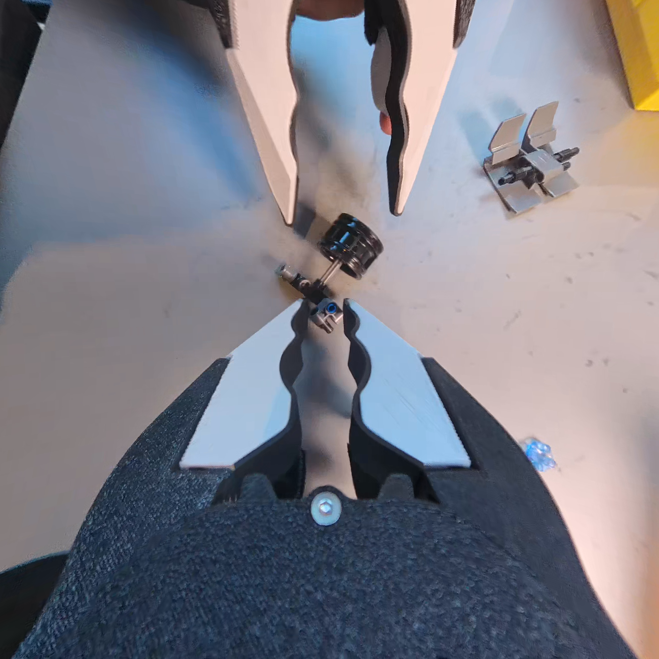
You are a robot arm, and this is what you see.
Relative to the camera, the grey winged assembly @ <528, 164> sits at a depth of 18.0 cm.
The grey connector @ <326, 313> lies at roughly 14.6 cm from the camera.
Relative to the camera, the pale table @ <534, 285> sits at a depth of 17.8 cm.
Along the viewing axis, the surface at <208, 31> lies beyond the surface at <23, 616> by 7.4 cm.
